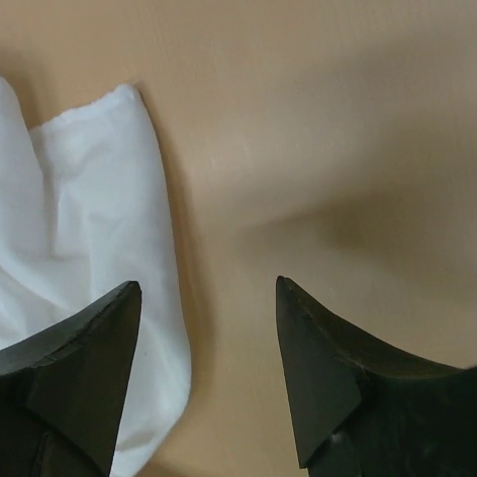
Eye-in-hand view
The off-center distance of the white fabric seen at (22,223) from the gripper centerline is 105 mm to the left.
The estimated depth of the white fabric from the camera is 221 mm.
